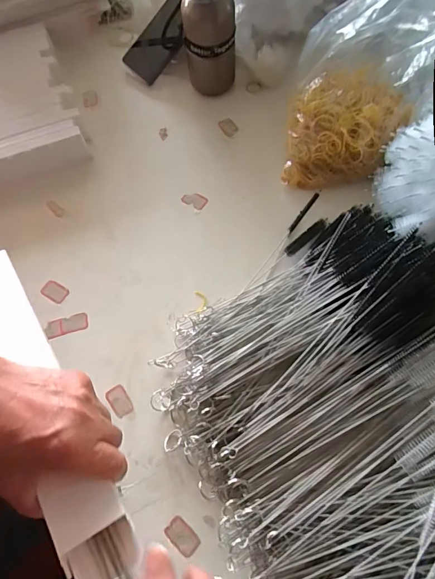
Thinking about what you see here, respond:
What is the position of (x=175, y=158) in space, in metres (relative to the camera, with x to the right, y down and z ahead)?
(-0.064, -0.202, 0.612)

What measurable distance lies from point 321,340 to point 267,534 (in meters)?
0.197

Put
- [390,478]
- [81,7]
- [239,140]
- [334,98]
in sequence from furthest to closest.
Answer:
[81,7]
[239,140]
[334,98]
[390,478]

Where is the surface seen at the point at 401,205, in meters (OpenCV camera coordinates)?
(0.216, -0.099, 0.464)

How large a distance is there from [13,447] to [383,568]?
335mm

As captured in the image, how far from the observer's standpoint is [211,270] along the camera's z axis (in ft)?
1.712

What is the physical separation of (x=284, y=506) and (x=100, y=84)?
26.88 inches

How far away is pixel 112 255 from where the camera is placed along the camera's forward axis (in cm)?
55.0

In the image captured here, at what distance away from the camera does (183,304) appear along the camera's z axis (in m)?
0.512

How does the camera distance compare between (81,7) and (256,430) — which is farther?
(81,7)

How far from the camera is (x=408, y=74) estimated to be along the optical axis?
17.26 inches

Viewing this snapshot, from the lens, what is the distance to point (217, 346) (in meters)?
0.461

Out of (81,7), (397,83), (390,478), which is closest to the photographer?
(390,478)

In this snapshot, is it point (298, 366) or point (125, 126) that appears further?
point (125, 126)

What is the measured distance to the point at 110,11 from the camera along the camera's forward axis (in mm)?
701

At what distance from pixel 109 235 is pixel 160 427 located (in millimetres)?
275

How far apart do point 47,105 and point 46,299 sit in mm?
299

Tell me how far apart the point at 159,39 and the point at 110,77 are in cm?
10.7

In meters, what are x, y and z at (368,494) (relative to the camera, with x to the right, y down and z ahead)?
(0.147, 0.199, 0.383)

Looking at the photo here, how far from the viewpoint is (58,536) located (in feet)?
0.938

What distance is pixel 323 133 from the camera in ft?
1.705

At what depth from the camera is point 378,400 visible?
0.401m

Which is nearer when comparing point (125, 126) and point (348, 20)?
point (348, 20)
